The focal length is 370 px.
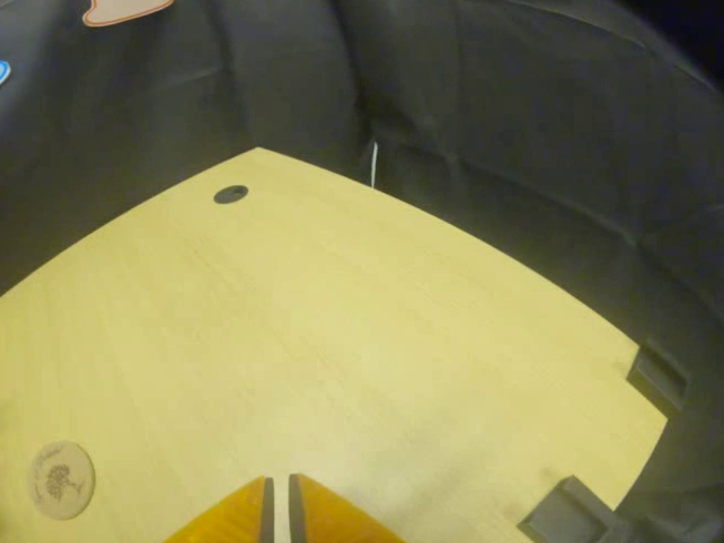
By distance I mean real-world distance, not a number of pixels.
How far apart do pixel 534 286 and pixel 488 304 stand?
65 mm

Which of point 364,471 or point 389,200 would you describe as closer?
point 364,471

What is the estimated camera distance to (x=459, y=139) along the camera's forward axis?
54.8 centimetres

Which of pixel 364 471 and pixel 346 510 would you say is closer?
pixel 346 510

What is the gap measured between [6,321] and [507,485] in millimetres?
662

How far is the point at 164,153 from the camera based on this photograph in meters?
0.55

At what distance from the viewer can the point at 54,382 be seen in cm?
26.7

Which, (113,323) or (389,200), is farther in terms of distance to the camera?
(389,200)

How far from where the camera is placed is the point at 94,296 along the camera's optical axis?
0.37 m

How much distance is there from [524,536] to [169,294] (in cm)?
42.2

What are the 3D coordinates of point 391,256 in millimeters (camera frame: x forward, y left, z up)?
(380, -32, 19)

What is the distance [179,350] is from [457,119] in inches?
21.08

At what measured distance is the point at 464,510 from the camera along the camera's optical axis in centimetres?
18.8

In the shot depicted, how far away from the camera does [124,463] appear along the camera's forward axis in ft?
0.67

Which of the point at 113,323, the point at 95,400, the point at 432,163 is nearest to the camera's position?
the point at 95,400

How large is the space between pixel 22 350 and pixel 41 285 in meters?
0.15

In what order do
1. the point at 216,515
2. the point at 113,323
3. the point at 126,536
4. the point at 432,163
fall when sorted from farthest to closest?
the point at 432,163, the point at 113,323, the point at 126,536, the point at 216,515

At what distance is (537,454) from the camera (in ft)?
0.71

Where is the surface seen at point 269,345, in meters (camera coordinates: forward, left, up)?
(0.298, 0.077, -0.070)

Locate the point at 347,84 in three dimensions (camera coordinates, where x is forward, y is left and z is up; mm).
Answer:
(686, -3, 451)

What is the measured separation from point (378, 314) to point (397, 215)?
0.560 feet

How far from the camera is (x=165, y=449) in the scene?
217mm

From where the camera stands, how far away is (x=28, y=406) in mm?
240
